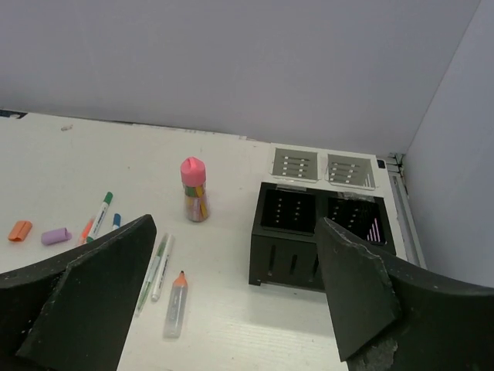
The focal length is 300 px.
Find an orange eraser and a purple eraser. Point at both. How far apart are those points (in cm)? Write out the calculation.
Orange eraser: at (23, 227), depth ≈ 54.5 cm
Purple eraser: at (60, 235), depth ≈ 53.2 cm
Difference in the image plane ≈ 7.7 cm
Depth difference = 54.5 - 53.2 = 1.3 cm
Distance = √(difference in the image plane² + depth difference²) = √(7.7² + 1.3²) = 7.8 cm
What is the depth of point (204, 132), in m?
0.823
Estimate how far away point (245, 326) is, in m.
0.442
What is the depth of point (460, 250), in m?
0.489
